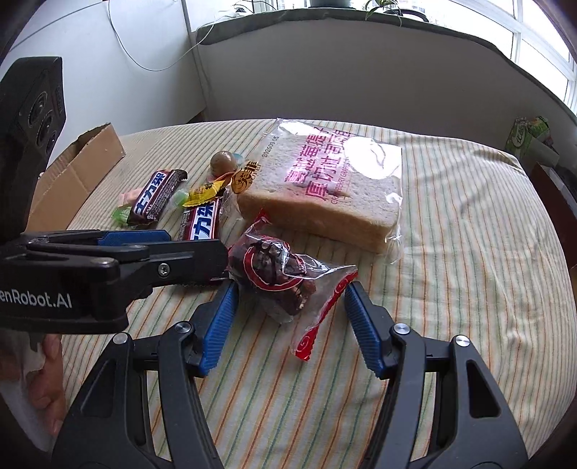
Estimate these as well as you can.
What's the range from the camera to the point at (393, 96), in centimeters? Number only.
50.0
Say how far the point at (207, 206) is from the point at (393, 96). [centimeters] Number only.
61.2
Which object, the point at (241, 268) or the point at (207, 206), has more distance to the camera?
point at (207, 206)
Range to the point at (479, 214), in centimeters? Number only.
14.4
